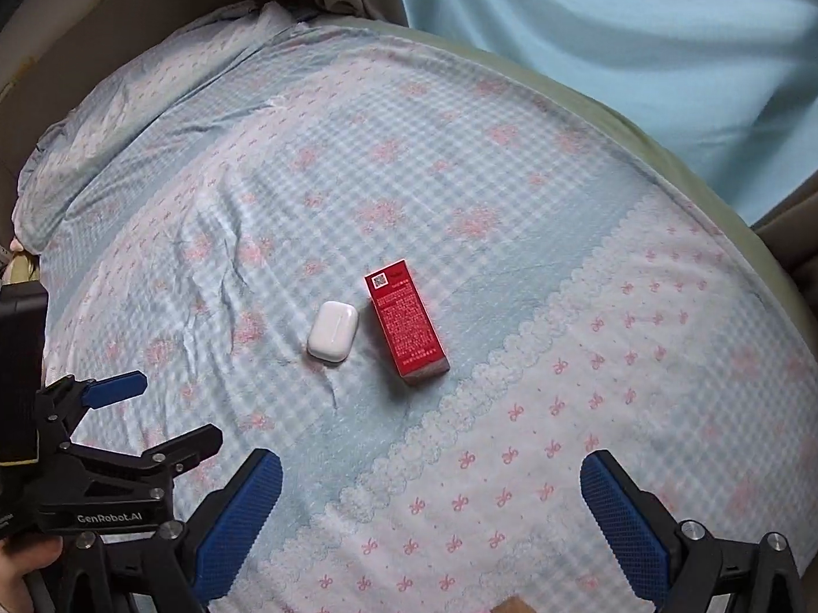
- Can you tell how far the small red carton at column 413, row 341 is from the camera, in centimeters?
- I'd estimate 29.9 centimeters.
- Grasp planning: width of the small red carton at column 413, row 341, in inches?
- I'd put it at 1.6 inches.
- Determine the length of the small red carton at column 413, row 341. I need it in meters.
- I'd say 0.109 meters.
